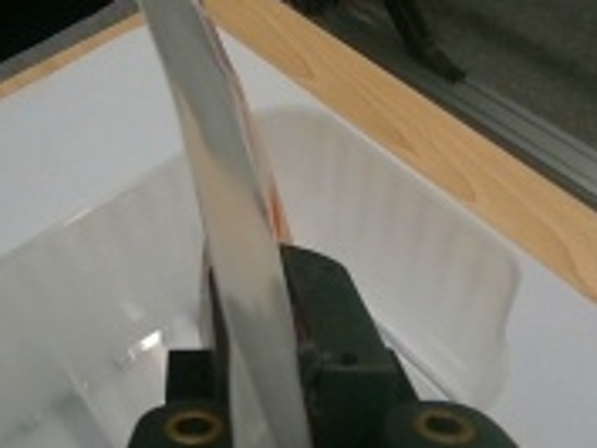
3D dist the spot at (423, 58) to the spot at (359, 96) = 0.969 metres
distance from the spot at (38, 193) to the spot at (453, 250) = 0.245 metres
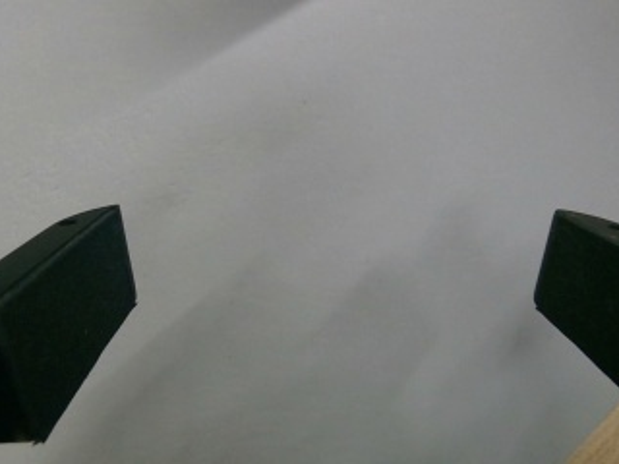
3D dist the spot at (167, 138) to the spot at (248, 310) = 0.069 metres
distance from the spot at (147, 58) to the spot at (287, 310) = 0.113 metres
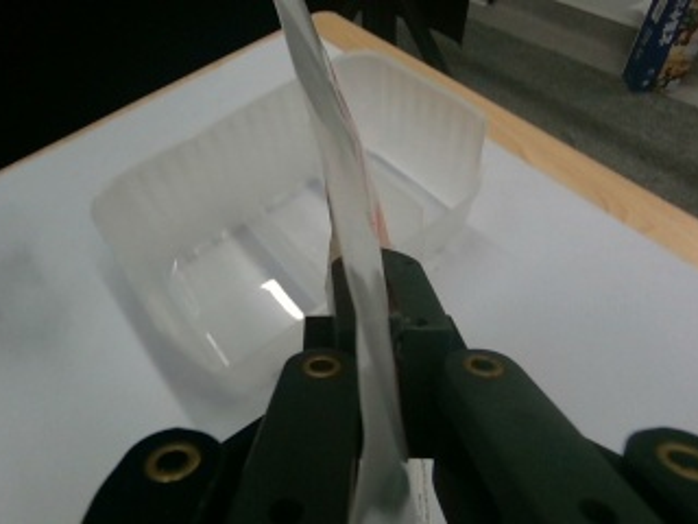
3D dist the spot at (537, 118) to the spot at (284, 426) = 1.469 metres
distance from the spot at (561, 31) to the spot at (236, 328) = 1.617 metres
